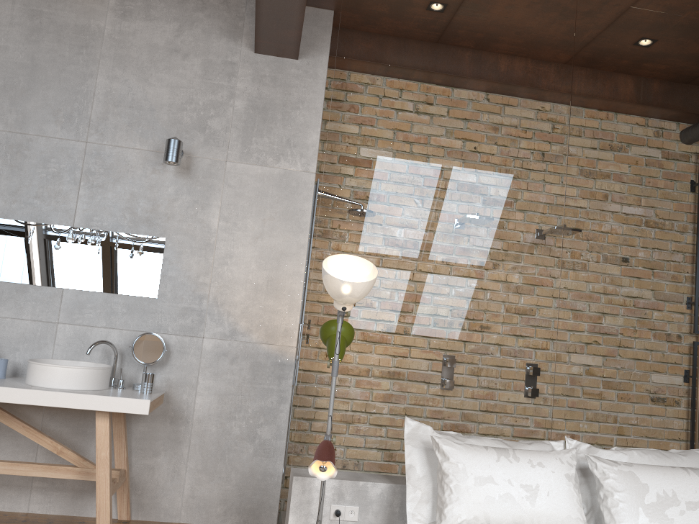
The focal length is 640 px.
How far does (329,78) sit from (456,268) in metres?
1.93

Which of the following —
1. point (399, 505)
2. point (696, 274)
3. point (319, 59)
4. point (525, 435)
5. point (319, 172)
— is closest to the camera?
point (399, 505)

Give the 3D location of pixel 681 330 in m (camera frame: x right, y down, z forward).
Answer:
(1.92, 0.39, 3.72)

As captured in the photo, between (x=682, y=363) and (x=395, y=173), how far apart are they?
198cm

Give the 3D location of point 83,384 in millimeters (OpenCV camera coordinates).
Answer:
(-1422, 657, 3409)

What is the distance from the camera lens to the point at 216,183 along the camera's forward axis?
13.3 ft

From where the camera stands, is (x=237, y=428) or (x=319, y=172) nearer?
(x=237, y=428)

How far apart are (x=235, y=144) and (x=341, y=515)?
7.64ft

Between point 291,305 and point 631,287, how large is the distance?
2.03 metres

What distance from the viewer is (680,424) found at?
12.0 ft

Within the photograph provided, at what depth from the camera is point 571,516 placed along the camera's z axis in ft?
9.37

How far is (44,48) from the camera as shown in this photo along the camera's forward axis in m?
3.99

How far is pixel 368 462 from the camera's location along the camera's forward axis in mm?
3381

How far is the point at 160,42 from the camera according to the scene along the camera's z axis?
13.5 ft

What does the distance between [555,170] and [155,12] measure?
2711mm

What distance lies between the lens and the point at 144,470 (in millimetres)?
3810

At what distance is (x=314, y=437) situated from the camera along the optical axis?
335 centimetres

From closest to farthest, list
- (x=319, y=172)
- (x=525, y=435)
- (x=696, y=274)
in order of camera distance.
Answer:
1. (x=525, y=435)
2. (x=696, y=274)
3. (x=319, y=172)

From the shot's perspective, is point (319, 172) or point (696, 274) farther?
point (319, 172)

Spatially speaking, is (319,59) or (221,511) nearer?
(221,511)

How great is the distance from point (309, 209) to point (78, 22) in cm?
189

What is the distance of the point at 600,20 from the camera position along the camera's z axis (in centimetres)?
386

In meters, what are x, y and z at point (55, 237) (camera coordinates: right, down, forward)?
(-1.79, -0.15, 3.87)
